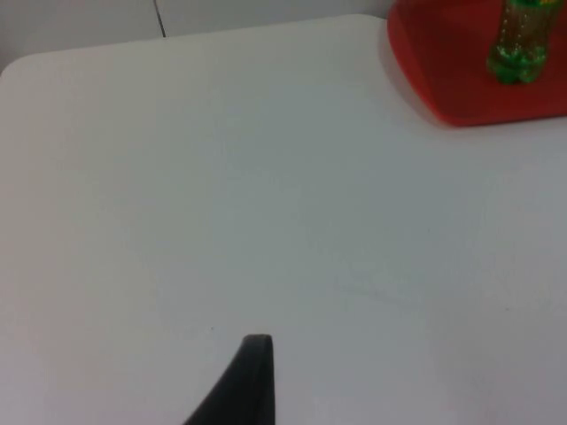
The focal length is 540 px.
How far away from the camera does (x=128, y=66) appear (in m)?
0.701

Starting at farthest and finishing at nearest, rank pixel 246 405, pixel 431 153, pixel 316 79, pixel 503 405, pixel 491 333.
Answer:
pixel 316 79 → pixel 431 153 → pixel 491 333 → pixel 503 405 → pixel 246 405

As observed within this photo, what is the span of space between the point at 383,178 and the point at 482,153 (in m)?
0.107

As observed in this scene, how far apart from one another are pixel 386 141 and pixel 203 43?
0.987 feet

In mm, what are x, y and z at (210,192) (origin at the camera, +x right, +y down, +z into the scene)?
(-77, -30, 548)

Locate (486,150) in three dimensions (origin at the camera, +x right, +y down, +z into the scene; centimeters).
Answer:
(20.5, -7.4, 56.2)

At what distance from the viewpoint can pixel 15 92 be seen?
0.680m

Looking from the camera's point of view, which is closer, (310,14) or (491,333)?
(491,333)

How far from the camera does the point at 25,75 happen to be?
0.702 m

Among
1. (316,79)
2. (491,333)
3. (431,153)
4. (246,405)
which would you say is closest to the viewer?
(246,405)

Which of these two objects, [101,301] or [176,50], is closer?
[101,301]

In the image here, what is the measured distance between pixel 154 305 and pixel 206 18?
427 mm

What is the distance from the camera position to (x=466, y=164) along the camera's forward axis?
21.70 inches

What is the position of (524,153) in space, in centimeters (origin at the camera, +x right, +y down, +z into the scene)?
(24.0, -7.0, 55.6)

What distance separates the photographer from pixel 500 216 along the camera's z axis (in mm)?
505

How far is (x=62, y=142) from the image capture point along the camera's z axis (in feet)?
2.004

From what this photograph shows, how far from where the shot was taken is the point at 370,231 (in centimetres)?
50.2

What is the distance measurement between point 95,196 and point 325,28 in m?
0.381

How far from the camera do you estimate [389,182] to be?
0.541 metres

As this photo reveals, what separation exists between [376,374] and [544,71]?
1.408 feet

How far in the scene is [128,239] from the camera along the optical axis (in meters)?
0.515

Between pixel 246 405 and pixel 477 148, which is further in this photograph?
pixel 477 148

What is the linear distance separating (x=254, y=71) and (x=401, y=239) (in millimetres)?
309
